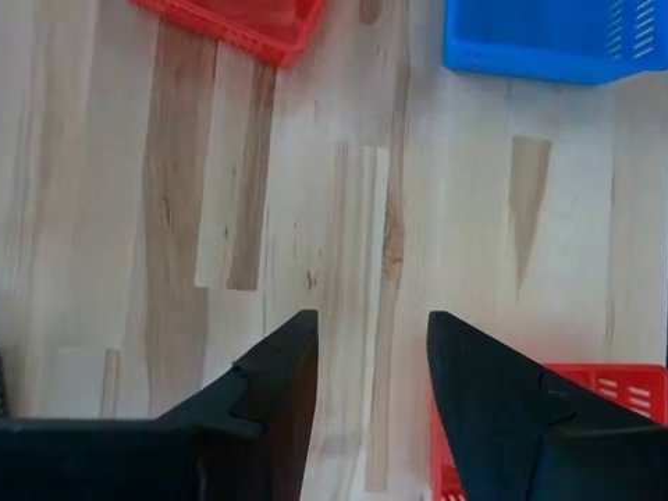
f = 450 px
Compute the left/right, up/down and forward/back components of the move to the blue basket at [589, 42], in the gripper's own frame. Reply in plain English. The hand-frame displacement from the fingertips to the blue basket at [589, 42] is 7.4 inches right, 3.7 inches up and 11.7 inches forward.
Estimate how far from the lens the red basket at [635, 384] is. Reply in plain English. The depth of the red basket at [635, 384] is 11.9 inches.
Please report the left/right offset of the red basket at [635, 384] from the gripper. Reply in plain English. The left/right gap between the gripper fingers and the red basket at [635, 384] measures 7.4 inches right.
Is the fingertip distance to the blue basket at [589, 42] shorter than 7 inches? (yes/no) No
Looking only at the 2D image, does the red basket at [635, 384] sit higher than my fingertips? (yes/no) No.
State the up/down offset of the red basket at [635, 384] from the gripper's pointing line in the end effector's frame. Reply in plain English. The vertical component of the red basket at [635, 384]'s offset from the gripper axis, in the wrist image, is 5.1 inches down.
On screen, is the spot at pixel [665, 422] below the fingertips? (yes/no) Yes.
